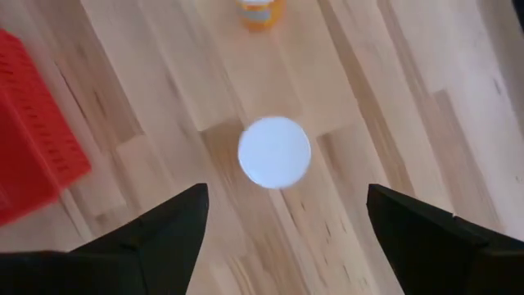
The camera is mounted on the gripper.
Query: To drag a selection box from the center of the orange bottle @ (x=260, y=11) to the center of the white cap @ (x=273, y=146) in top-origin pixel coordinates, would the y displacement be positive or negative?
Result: positive
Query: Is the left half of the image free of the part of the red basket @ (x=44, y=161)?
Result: no
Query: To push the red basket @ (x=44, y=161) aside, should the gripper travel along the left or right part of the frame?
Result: left
